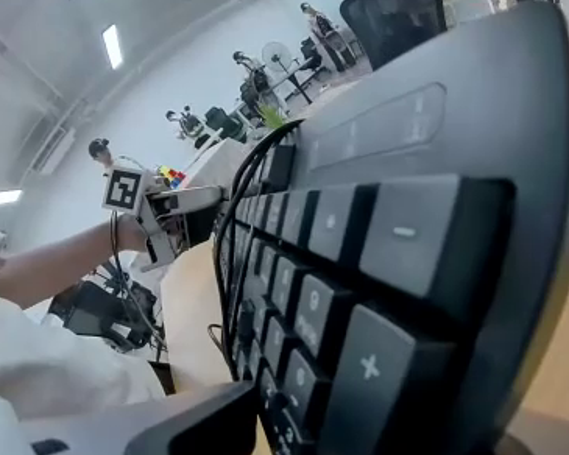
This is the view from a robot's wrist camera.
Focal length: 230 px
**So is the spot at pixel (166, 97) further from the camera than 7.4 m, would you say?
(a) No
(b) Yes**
(a) No

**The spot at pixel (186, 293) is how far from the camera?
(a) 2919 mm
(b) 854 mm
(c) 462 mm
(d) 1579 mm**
(c) 462 mm

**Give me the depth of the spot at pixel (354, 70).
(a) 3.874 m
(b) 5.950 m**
(a) 3.874 m

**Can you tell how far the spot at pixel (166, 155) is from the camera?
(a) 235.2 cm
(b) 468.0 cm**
(b) 468.0 cm

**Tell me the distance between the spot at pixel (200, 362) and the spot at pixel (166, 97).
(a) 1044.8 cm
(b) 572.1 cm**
(b) 572.1 cm

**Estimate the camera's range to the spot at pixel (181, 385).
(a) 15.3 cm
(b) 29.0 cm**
(b) 29.0 cm

